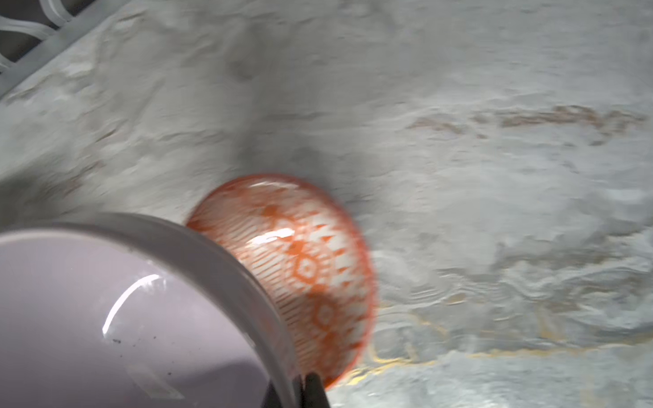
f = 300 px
i need the depth for the surface at (496, 184)
200 mm

How far off is the surface at (139, 147) from whoever took this picture?
231 mm

Guess how far the surface at (521, 284) is from the lens.
198 mm

Distance from the surface at (634, 206) to the surface at (506, 1)?
134 mm

Please compute the straight-line distance between the surface at (219, 60) and the surface at (139, 147).
92 mm

The surface at (219, 60) is how far from the camera?
223 mm

